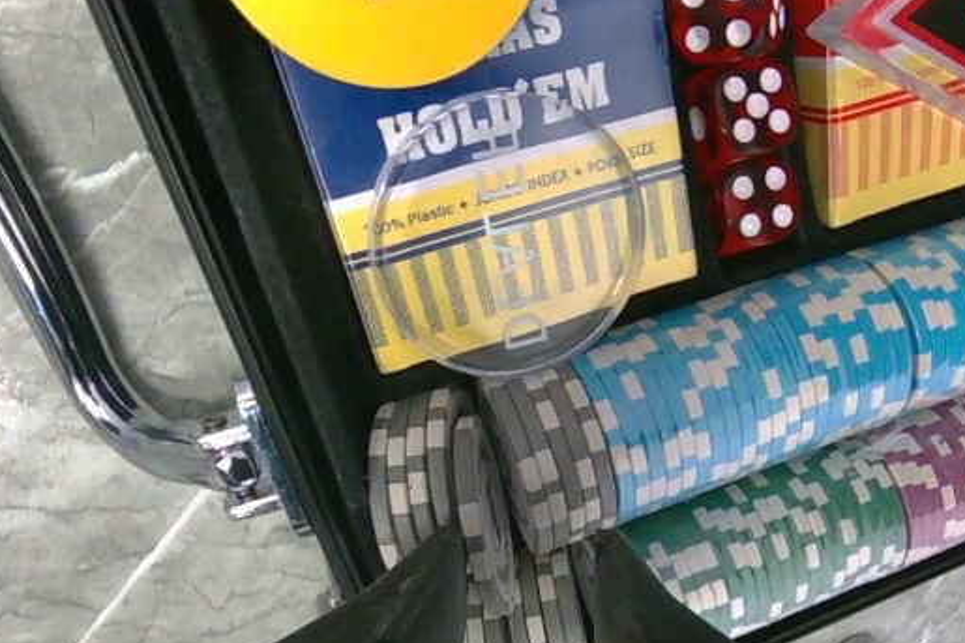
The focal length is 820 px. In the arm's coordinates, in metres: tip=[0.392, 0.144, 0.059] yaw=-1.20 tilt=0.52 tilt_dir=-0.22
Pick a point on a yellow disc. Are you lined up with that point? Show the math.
Yellow disc: pixel (373, 40)
Going straight down, the gripper lands at: (515, 524)
Error right in the image: about -0.019 m
Error up in the image: about 0.084 m
Image right, in the arm's axes = (cos(yaw), sin(yaw)) = (cos(-1.20), sin(-1.20)) = (0.362, -0.932)
Image up, in the arm's axes = (-sin(yaw), cos(yaw)) = (0.932, 0.362)
Move = error right * image right + error up * image up = -0.019 * (0.362, -0.932) + 0.084 * (0.932, 0.362) = (0.071, 0.048) m
Target = tip + move = (0.392, 0.144) + (0.071, 0.048) = (0.463, 0.192) m
Distance to move = sqrt(0.071^2 + 0.048^2) = 0.086 m
Lined up (within 0.02 m)? 0.086 >= 0.02, so no
